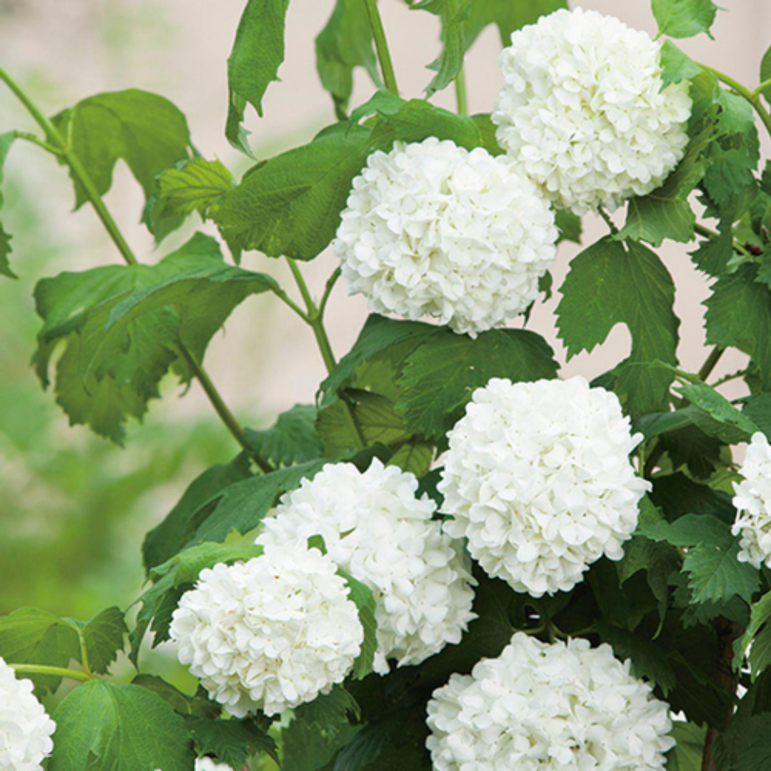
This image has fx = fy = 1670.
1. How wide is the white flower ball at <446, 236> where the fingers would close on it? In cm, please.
approximately 7.1 cm
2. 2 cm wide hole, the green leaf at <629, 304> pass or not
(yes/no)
no
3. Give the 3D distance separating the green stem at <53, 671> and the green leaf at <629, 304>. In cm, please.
approximately 22.7 cm
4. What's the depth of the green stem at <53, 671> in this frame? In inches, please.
approximately 20.5 in
